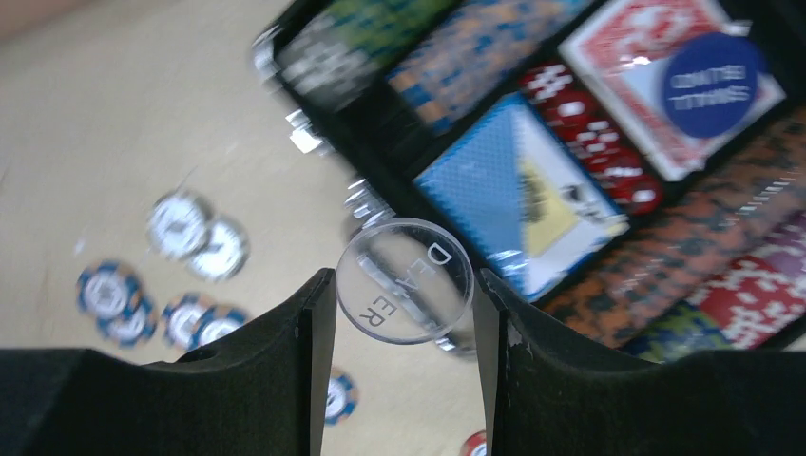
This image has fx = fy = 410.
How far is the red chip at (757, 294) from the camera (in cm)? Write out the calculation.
True span ≈ 3.7 cm
Endpoints: (722, 327), (781, 273)
Span in pixels = √((781 − 722)² + (327 − 273)²) = 80 px
Depth = focal length × true span ÷ span in pixels = 410 × 3.7 ÷ 80 = 19.0 cm
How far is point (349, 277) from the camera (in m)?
0.139
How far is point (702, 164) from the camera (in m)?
0.207
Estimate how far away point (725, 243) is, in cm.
19.4
